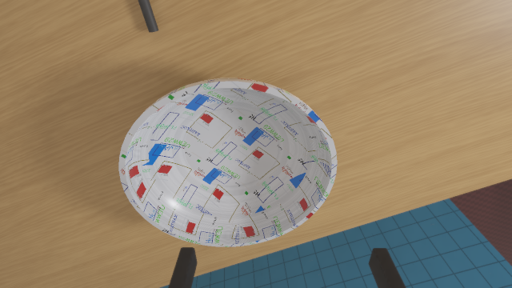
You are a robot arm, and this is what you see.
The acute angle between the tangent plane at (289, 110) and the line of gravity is 44°.
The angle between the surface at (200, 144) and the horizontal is 0°.
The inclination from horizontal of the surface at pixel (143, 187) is 64°.
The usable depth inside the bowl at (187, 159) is 4.2cm.
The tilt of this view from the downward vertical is 35°.
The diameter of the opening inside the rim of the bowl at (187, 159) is 15.8cm.
